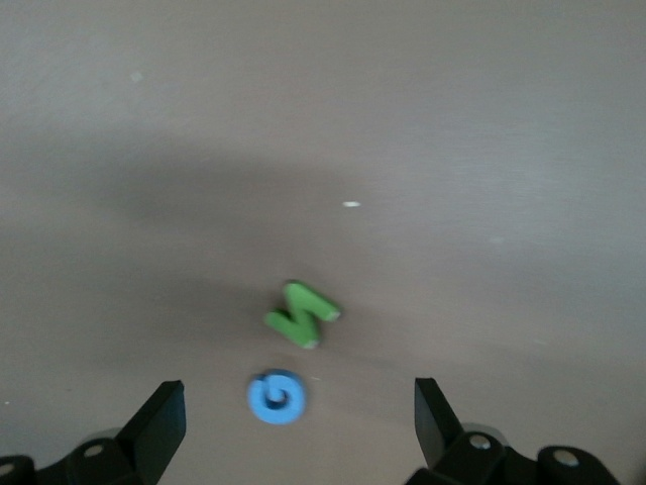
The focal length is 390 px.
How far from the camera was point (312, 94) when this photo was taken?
0.668 ft

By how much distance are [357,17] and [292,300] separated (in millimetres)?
152

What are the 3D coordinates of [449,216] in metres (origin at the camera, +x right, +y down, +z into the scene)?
(0.067, -0.015, 0.212)

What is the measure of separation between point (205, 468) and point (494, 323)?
0.20 m

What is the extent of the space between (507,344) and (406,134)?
13.1cm

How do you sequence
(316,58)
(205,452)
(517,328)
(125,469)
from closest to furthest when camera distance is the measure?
(125,469)
(316,58)
(517,328)
(205,452)

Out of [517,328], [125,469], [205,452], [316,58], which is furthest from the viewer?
[205,452]

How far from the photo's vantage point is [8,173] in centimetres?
21.7

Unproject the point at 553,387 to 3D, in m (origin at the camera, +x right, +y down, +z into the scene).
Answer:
(0.133, 0.084, 0.226)

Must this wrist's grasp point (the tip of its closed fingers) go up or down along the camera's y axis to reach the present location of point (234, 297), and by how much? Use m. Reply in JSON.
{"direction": "up", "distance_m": 0.029}

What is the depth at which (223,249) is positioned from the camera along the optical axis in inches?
8.64

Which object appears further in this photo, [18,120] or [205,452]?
[205,452]

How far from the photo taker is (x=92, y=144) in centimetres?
21.2

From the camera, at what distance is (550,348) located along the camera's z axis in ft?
0.73

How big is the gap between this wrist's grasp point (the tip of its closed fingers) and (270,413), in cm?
7.9

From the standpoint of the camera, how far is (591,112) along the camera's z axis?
0.655ft

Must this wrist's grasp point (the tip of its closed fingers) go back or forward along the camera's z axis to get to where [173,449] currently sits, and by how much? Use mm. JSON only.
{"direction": "back", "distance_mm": 28}

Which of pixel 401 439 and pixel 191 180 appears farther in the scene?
pixel 401 439

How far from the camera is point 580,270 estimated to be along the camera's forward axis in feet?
0.70

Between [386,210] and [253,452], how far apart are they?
0.17 meters

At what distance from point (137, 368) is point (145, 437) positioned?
133mm

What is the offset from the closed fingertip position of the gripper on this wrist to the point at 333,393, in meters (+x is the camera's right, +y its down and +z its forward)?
(0.016, 0.029, 0.069)

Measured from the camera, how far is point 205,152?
0.21m

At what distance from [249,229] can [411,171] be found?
0.09m

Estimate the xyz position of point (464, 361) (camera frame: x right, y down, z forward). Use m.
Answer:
(0.081, 0.068, 0.225)

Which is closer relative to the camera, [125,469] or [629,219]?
[125,469]

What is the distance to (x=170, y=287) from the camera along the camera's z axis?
0.23 metres
